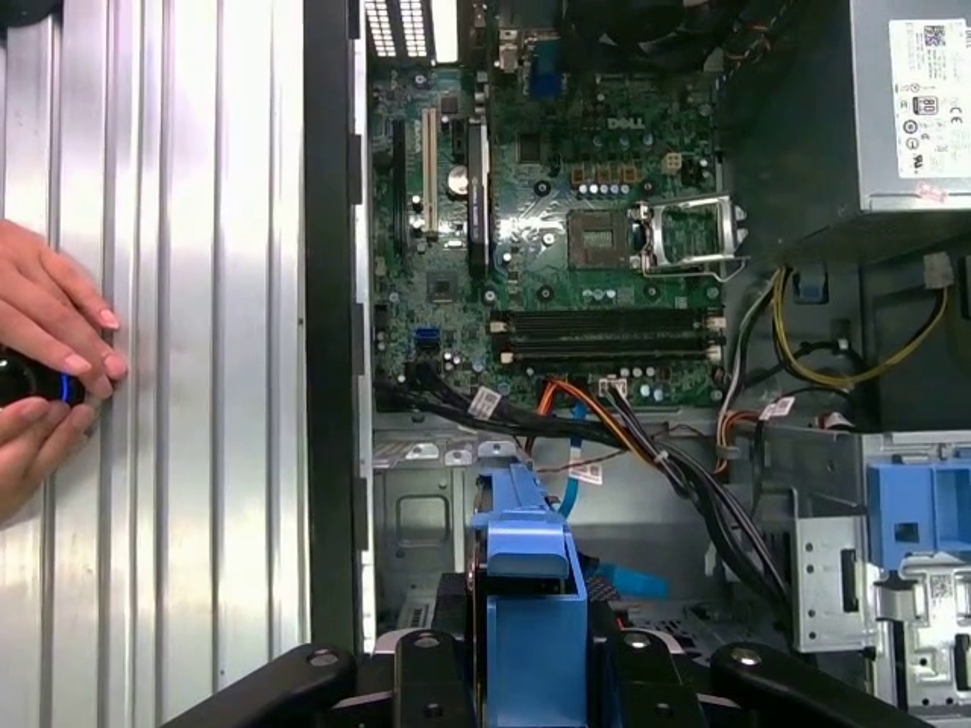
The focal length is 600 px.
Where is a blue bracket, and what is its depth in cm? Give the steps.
Position in the image: (534, 630)
Opposite edges: (486, 600), (585, 593)
Apparent size = sqrt((585 - 486)^2 + (600 - 593)^2) = 99 px
Physical size ≈ 2.1 cm
Depth = focal length * physical size / apparent size = 600 * 2.1 / 99 = 12.7 cm
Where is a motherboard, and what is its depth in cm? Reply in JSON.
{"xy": [548, 219], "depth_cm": 42.6}
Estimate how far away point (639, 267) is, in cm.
42.5
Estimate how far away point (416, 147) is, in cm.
42.3
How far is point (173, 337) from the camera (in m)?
0.437
